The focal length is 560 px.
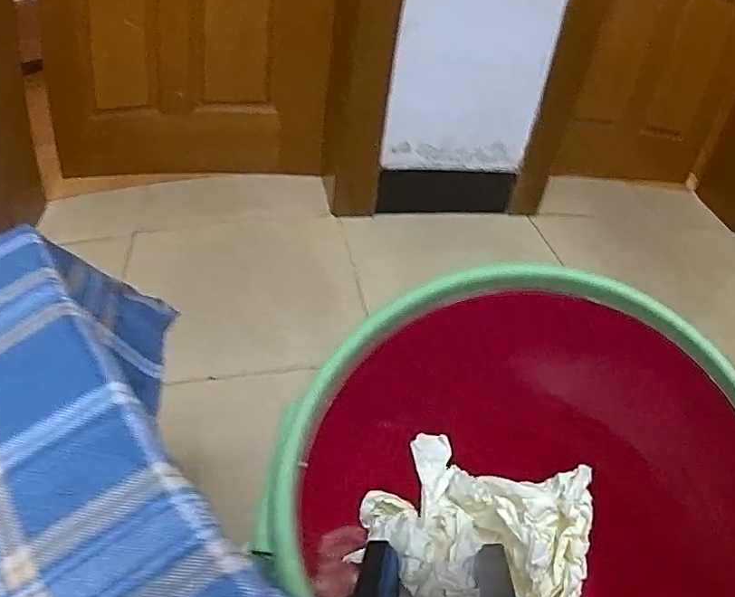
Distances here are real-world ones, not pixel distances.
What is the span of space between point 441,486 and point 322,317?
945mm

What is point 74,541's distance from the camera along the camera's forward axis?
152mm

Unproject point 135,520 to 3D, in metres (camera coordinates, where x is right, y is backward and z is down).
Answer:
(-0.078, -0.160, 0.068)

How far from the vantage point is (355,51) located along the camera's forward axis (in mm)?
1079

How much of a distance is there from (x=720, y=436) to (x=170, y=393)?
84.4cm

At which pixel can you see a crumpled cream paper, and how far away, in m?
[504,524], 0.114 m

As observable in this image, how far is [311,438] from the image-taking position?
23.1cm

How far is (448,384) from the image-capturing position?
30.4 centimetres

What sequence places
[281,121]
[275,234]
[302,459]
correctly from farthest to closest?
[281,121]
[275,234]
[302,459]

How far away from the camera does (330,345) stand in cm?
100.9

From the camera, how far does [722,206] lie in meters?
1.632

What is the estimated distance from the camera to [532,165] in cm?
132.7

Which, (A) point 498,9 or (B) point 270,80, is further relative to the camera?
(B) point 270,80

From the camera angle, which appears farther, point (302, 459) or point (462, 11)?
point (462, 11)

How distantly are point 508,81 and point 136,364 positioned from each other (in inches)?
42.51

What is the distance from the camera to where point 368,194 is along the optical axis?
4.288 feet

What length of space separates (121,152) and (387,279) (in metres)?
0.847

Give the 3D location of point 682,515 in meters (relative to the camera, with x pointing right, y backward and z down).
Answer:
(0.178, -0.260, 0.117)
